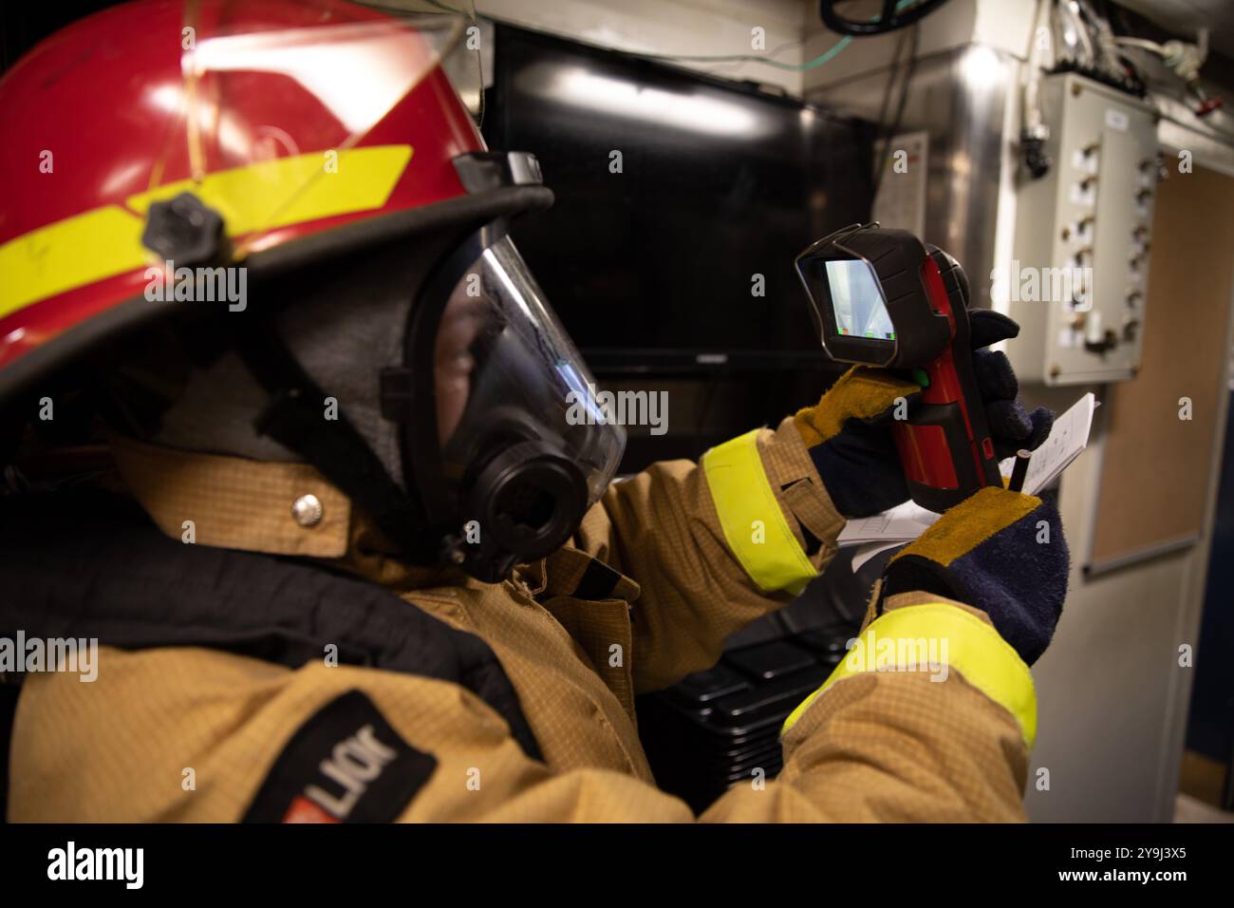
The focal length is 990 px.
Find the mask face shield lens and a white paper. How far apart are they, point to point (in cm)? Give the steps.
Mask face shield lens: at (513, 381), depth ≈ 73.4 cm
White paper: at (1035, 483), depth ≈ 82.8 cm
Difference in the image plane ≈ 43.6 cm
Depth difference = 82.8 - 73.4 = 9.4 cm
Straight-line distance = sqrt(difference in the image plane^2 + depth difference^2) = sqrt(43.6^2 + 9.4^2) = 44.6 cm
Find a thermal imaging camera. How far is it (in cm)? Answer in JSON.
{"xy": [909, 340], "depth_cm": 78.2}
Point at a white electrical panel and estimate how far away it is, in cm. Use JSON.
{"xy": [1082, 238], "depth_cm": 152.4}
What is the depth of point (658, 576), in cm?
95.0
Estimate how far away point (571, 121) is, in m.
1.252
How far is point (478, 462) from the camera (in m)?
0.699
